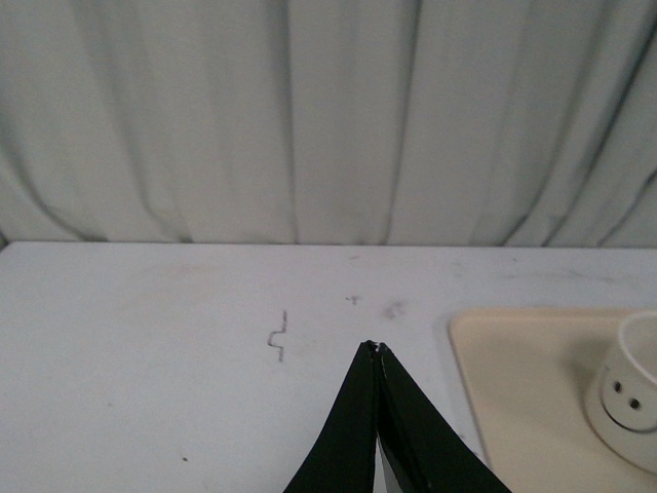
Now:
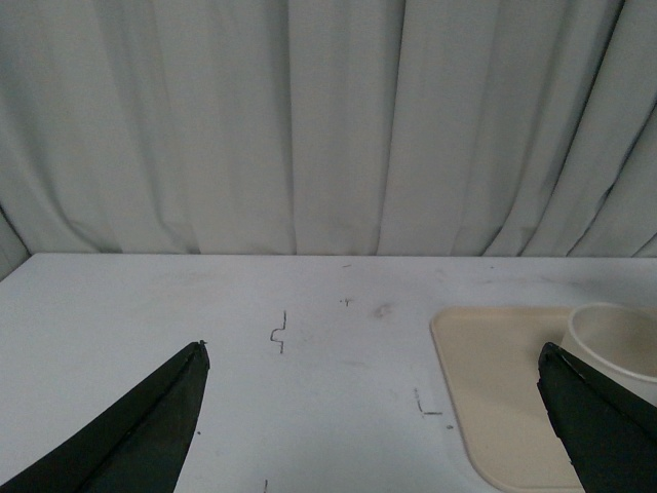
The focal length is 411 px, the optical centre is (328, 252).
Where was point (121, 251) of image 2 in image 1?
[106, 239]
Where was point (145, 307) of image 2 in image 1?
[129, 305]
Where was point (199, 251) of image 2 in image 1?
[191, 239]
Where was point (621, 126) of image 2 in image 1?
out of view
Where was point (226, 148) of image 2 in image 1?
[217, 125]
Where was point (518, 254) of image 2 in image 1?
[545, 244]
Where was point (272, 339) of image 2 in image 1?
[270, 344]
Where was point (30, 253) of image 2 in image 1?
[7, 241]
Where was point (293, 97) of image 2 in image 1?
[293, 65]
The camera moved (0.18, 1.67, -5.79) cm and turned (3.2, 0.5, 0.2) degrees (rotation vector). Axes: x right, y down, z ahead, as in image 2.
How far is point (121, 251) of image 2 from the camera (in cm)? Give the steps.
Same point in image 1: (106, 239)
Lens distortion: small
With the camera's turn undone = (106, 239) rotated by (-3.2, -0.5, -0.2) degrees = (101, 263)
Shift in x = 101 - 121 = -20 px
Pixels from centre = 101 - 328 = -227 px
Depth = (focal length · move right - pixels from centre · move ahead) / shift = (411 · 0.18 - (-227) · (-5.79)) / (-20) = (73.98 - 1314.33) / (-20) = -1240.35 / (-20) = 62.0 cm
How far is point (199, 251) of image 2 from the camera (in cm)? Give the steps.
Same point in image 1: (191, 239)
Lens distortion: small
With the camera's turn undone = (191, 239) rotated by (-3.2, -0.5, -0.2) degrees = (187, 262)
Shift in x = 187 - 199 = -12 px
Pixels from centre = 187 - 328 = -141 px
Depth = (focal length · move right - pixels from centre · move ahead) / shift = (411 · 0.18 - (-141) · (-5.79)) / (-12) = (73.98 - 816.39) / (-12) = -742.41 / (-12) = 61.9 cm
